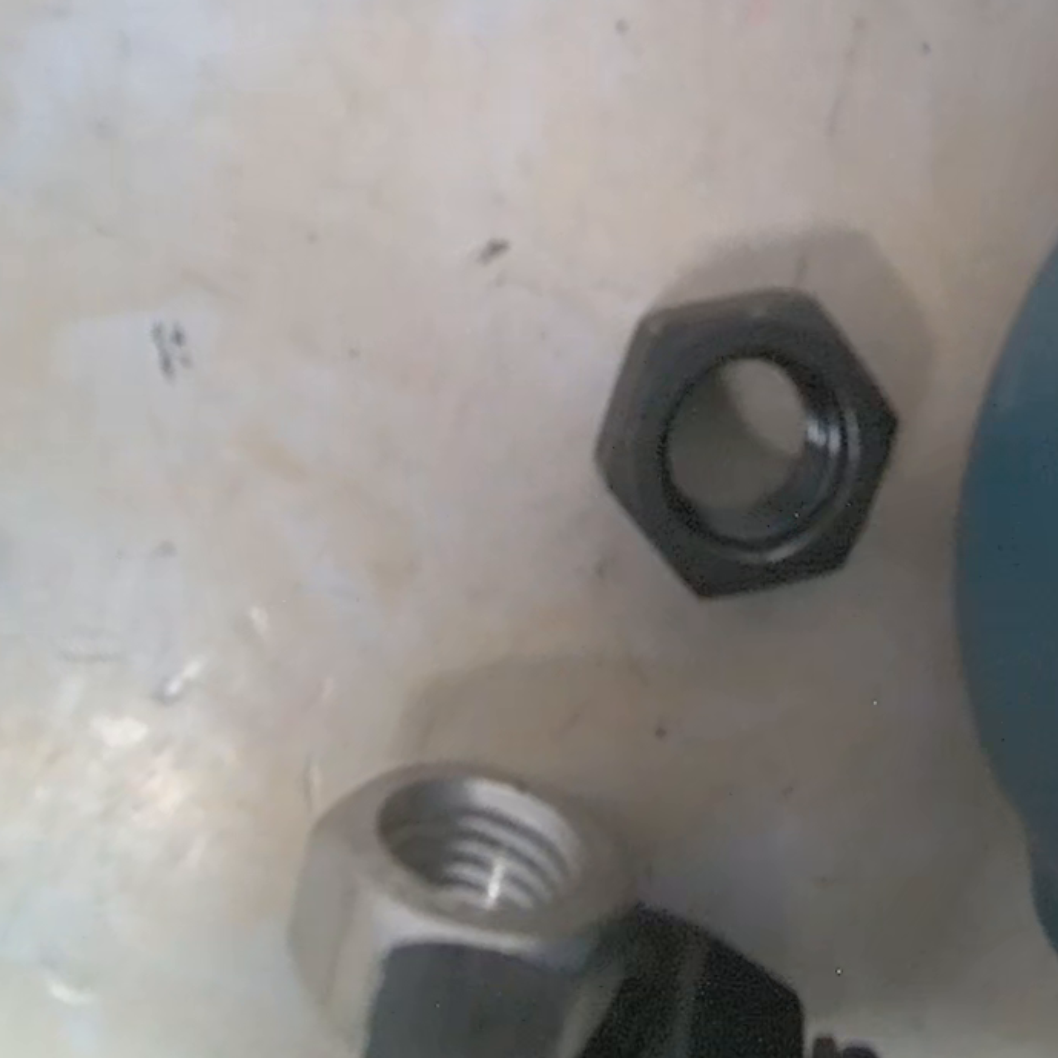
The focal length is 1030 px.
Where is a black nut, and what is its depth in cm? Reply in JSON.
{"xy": [742, 489], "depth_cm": 9.0}
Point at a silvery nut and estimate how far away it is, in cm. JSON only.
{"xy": [466, 886], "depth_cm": 8.2}
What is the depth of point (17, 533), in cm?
8.3
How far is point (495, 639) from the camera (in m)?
0.09
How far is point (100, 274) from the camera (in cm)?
8.0
